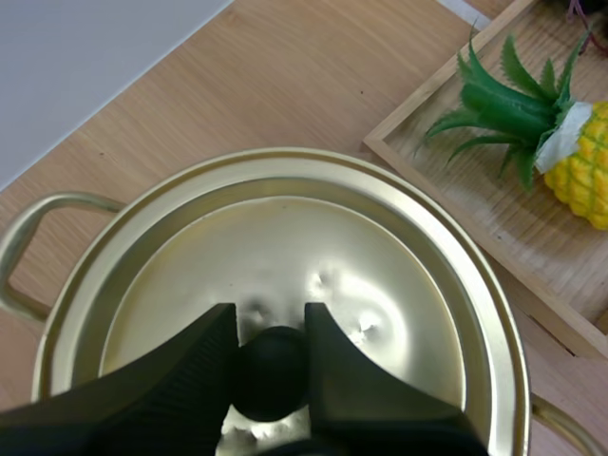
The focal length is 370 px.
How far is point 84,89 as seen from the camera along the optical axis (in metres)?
0.247

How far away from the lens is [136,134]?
0.241m

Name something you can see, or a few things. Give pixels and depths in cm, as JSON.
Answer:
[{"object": "black knob", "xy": [271, 375], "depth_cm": 11.1}]

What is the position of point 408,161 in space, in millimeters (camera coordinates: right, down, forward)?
(58, -36, 217)

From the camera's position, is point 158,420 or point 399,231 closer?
point 158,420

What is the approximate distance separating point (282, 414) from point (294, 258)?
0.176 ft

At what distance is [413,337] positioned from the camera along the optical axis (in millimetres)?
133

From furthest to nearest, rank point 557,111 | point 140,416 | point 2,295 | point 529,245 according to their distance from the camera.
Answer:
point 529,245 → point 557,111 → point 2,295 → point 140,416

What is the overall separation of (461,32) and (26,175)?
30.2cm

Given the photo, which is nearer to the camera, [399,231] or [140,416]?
[140,416]

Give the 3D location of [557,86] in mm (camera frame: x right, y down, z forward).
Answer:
(118, -64, 174)

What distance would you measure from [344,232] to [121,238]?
0.279 ft

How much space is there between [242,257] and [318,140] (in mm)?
116

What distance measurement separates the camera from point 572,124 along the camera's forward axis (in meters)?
0.166

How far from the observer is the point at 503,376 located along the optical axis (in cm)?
12.6

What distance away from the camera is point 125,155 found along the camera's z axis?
0.238m

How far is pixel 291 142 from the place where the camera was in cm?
23.4

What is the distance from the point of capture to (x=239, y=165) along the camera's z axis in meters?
0.142
